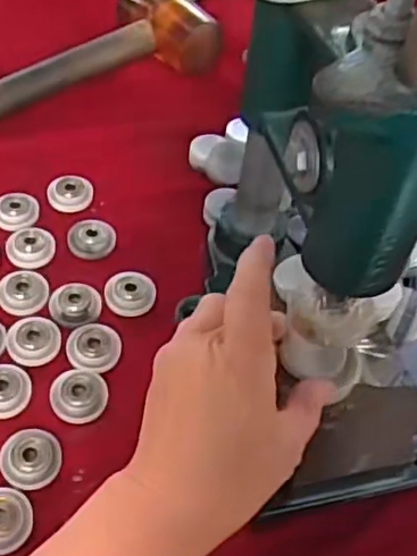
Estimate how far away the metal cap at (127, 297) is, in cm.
43.9
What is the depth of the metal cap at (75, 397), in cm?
39.2
